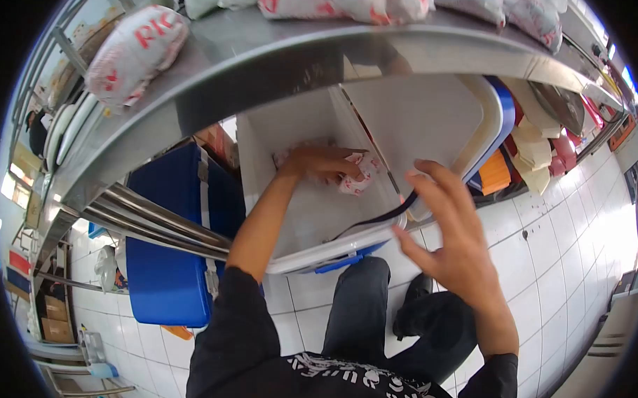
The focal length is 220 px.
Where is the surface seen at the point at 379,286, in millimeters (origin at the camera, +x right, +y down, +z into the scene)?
(165, 238, 533)

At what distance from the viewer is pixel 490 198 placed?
72.1 cm

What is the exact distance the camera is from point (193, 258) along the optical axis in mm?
421

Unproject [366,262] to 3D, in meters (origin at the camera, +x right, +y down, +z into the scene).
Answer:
(0.128, 0.175, 0.561)

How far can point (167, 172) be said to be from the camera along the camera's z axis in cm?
43.6

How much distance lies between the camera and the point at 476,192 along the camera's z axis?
68.1cm

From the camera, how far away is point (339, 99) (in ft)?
1.85

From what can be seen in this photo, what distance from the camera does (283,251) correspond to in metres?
0.66

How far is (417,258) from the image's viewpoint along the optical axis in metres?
0.19

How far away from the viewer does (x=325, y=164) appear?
0.37 m

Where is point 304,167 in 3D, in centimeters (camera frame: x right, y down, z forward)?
(-2.5, -5.5, 36.7)

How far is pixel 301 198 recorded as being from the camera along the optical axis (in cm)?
72.8

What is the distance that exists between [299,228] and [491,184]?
2.460 feet
